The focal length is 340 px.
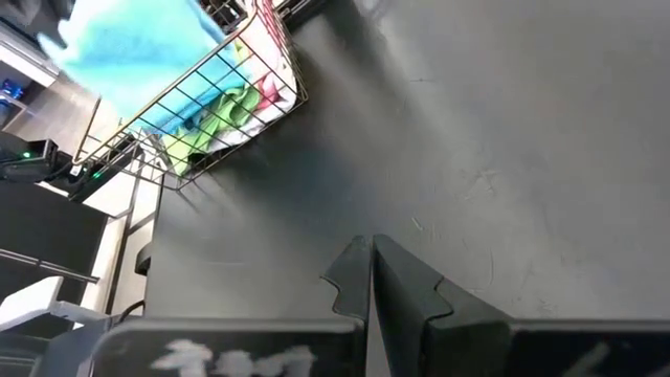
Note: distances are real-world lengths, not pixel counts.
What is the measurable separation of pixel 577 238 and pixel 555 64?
0.469ft

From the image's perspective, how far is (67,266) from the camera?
6.998ft

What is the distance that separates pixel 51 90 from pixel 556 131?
20.848 ft

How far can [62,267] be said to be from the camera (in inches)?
82.64

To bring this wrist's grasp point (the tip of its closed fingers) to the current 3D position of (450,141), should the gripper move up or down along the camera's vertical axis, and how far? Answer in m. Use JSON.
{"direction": "up", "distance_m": 0.058}

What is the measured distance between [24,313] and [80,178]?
0.549 meters

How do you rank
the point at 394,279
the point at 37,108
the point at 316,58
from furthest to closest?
the point at 37,108, the point at 316,58, the point at 394,279

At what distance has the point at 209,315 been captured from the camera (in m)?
0.326

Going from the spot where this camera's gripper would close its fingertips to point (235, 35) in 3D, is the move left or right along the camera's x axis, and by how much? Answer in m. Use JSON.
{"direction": "left", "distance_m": 0.102}

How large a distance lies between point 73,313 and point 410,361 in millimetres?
1218

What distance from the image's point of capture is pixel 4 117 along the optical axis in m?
4.282

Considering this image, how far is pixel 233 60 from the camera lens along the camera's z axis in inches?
13.47

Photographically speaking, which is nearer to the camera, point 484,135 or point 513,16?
point 484,135

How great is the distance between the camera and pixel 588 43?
253mm

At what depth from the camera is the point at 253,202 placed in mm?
374

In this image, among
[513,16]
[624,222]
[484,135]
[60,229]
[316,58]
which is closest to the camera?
[624,222]

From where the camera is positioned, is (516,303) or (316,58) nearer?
(516,303)

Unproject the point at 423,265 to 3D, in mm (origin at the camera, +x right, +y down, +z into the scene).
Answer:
(21, 18, 82)

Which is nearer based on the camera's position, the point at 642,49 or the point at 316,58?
the point at 642,49

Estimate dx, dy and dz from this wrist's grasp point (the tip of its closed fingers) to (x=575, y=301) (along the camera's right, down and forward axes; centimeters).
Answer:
(11.9, 4.1, 7.3)

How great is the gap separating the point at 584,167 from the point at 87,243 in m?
2.833

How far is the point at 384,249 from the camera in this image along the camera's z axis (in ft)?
0.304

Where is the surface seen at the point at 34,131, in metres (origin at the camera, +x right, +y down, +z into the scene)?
(-3.757, -0.737, 4.162)

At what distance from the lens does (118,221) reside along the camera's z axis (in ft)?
8.060

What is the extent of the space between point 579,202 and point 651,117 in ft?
0.227

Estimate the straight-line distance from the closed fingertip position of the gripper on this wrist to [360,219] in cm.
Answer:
17.7

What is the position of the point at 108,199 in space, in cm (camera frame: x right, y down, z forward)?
(-179.9, 6.8, 264.9)
